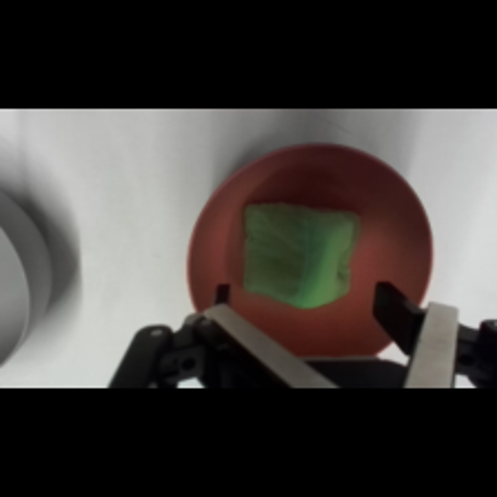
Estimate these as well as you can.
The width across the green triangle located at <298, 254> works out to 9.1 centimetres.
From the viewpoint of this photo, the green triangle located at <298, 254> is 21.1 centimetres away.
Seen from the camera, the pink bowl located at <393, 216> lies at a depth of 20.4 centimetres.
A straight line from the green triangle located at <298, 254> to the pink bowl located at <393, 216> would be 7.7 centimetres long.
